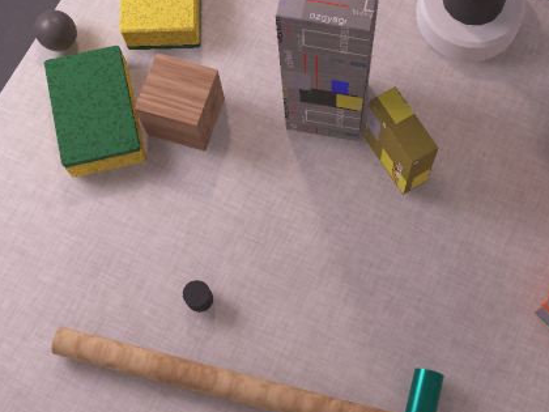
**Which would the camera see as farther away: point (165,45) or point (320,408)?**
point (165,45)

**How far does the camera sit from the box at (399,140)?**
approximately 27.6 in

**Give the depth of the cap at (198,296) relative to the camera.**
approximately 28.6 in

